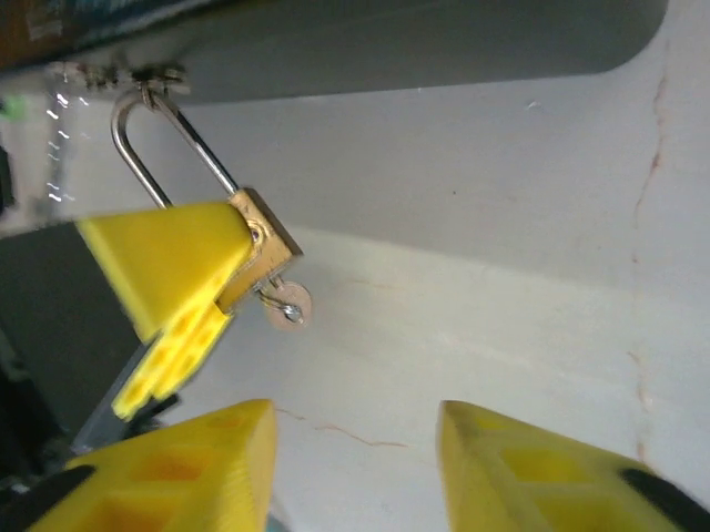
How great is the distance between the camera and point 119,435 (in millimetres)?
125

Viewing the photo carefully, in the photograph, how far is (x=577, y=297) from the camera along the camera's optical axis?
0.12 meters

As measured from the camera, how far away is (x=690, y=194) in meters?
0.10

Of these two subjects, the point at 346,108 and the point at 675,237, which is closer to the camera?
the point at 675,237

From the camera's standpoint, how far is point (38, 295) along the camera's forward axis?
0.348 feet

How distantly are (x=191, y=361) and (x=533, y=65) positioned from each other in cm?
13.2

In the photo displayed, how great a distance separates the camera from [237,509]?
67 millimetres

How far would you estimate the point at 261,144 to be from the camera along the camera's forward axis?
191 mm

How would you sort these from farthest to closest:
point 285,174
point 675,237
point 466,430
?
point 285,174, point 675,237, point 466,430

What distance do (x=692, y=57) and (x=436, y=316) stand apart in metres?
0.09

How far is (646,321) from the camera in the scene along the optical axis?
10.6 cm

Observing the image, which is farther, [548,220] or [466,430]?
[548,220]

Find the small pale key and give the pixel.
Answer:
(291, 303)

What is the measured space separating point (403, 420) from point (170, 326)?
3.74 inches

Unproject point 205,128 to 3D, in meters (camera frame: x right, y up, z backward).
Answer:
(-0.073, 0.069, -0.217)

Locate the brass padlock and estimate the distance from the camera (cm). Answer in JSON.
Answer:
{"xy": [263, 248], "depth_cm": 12.5}

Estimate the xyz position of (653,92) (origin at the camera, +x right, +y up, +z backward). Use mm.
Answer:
(68, 39, -98)

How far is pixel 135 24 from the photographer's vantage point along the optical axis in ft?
0.26

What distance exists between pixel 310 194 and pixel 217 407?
0.498 feet
